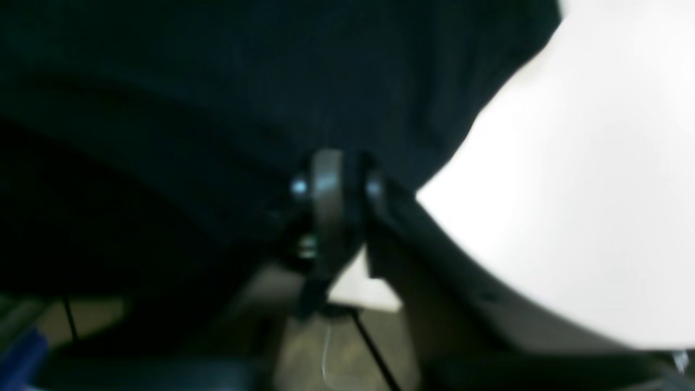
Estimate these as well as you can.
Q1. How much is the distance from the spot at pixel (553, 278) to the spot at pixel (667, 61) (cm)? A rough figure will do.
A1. 18 centimetres

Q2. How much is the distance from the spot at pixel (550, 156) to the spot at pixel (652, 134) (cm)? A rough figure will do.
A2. 10 centimetres

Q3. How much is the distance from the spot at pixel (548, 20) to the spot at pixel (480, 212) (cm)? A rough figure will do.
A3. 11 centimetres

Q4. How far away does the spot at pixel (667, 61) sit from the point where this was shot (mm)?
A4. It's roughly 208 millimetres from the lens.

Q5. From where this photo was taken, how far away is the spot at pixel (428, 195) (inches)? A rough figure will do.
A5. It's roughly 7 inches from the lens.

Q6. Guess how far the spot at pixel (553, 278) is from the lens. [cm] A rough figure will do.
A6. I'd say 21 centimetres.

